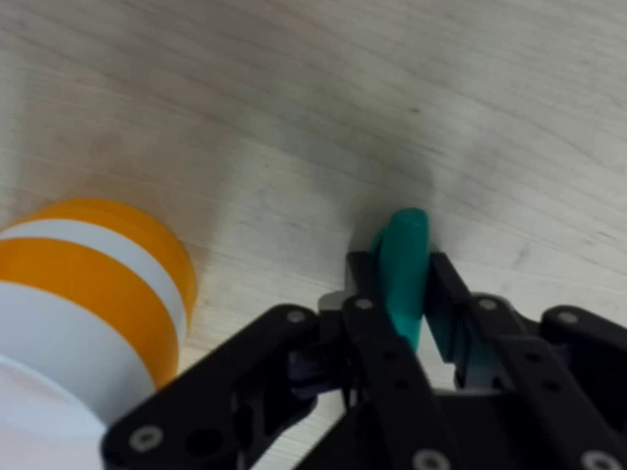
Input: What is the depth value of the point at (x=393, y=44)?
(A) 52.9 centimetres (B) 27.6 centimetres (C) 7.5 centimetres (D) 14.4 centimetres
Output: D
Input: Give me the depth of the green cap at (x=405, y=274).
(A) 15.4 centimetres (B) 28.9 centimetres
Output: A
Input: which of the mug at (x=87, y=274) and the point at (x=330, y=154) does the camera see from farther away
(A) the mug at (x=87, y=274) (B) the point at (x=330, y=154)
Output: B
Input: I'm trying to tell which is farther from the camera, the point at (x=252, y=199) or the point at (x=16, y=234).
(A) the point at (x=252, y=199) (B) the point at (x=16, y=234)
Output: A
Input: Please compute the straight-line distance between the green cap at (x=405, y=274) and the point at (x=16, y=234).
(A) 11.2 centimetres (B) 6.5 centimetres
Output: A
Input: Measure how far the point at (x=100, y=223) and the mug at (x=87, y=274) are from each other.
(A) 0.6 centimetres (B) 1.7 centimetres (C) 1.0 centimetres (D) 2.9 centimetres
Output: D
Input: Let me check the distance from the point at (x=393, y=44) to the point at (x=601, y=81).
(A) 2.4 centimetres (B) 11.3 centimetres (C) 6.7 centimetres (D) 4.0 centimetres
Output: C
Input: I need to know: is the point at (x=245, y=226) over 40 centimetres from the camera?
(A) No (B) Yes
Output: A
